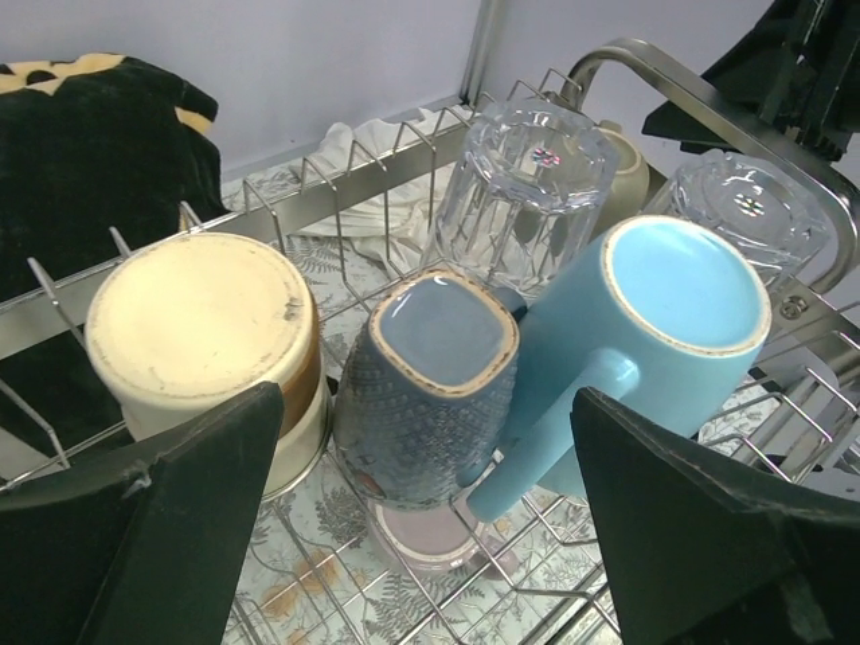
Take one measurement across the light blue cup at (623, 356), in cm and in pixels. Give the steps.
Physical size: about 13.3 cm
Edge pixels: (471, 508), (732, 248)
Apparent size = sqrt((732 - 471)^2 + (508 - 248)^2) = 368 px
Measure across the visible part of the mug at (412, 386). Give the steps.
Physical size: about 5.6 cm
Edge pixels: (345, 363), (504, 417)
Apparent size = sqrt((504 - 345)^2 + (417 - 363)^2) = 168 px
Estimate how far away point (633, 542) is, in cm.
10.2
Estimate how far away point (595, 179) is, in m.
0.22
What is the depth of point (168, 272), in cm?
15.9
